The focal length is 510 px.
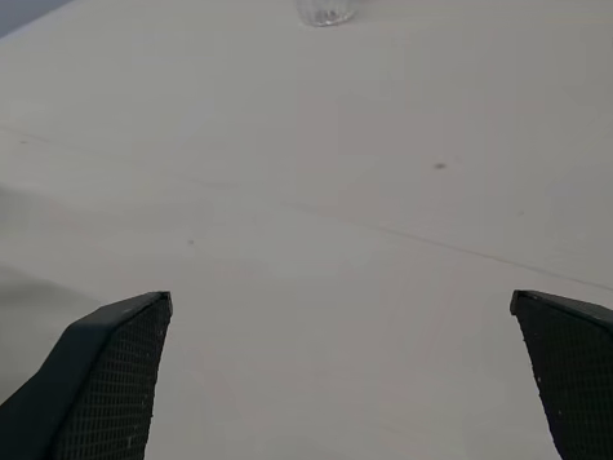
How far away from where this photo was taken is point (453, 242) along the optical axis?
30.5 cm

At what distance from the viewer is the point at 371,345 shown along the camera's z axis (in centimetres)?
25.6

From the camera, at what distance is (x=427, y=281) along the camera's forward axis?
285mm

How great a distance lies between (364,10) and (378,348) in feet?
1.501

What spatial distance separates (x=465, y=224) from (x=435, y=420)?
0.145 m

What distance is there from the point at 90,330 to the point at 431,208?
282 millimetres

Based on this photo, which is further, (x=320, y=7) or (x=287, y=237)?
(x=320, y=7)

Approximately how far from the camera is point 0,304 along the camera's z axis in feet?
1.053

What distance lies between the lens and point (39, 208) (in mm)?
396

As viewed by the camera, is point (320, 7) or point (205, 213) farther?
point (320, 7)

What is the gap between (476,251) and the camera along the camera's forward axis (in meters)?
0.297

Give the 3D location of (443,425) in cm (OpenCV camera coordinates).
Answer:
(5.4, 7.8, 19.9)

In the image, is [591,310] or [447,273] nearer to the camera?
[591,310]

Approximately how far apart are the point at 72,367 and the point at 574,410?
3.01 inches

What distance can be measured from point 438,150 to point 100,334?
1.109ft

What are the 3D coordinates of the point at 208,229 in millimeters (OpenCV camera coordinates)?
(-67, 0, 345)

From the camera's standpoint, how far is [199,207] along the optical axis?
366 mm

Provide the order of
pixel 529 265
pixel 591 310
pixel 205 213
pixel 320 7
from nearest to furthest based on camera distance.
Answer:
pixel 591 310 < pixel 529 265 < pixel 205 213 < pixel 320 7

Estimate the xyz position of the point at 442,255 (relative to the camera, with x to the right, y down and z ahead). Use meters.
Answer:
(0.079, 0.015, 0.298)

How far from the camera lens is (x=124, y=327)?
0.077 m

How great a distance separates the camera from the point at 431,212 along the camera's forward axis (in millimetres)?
327

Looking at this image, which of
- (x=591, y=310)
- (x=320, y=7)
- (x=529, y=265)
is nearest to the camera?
(x=591, y=310)

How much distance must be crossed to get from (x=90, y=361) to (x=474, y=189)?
1.015ft
